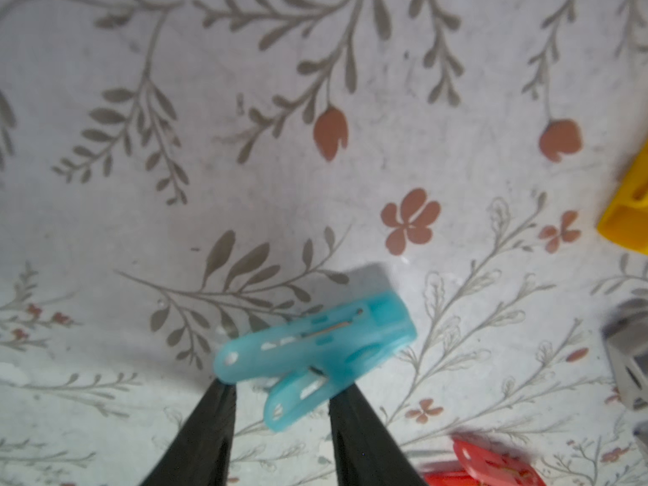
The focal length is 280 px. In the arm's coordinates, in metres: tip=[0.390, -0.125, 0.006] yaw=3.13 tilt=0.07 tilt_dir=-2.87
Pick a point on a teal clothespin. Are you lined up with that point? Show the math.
Teal clothespin: pixel (311, 345)
Going straight down, the gripper lands at: (289, 391)
Gap right in the picture: about 0.007 m
Gap up in the picture: about 0.021 m
Picture right, in the arm's axes = (cos(yaw), sin(yaw)) = (cos(3.13), sin(3.13)) = (-1.000, 0.012)
Picture up, in the arm's axes = (-sin(yaw), cos(yaw)) = (-0.012, -1.000)
Move = gap right * picture right + gap up * picture up = 0.007 * (-1.000, 0.012) + 0.021 * (-0.012, -1.000) = (-0.007, -0.021) m
Goal = tip + move = (0.390, -0.125) + (-0.007, -0.021) = (0.383, -0.146) m
Length of the move = sqrt((-0.007)^2 + (-0.021)^2) = 0.022 m
Lined up (within 0.02 m)? 0.022 >= 0.02, so no
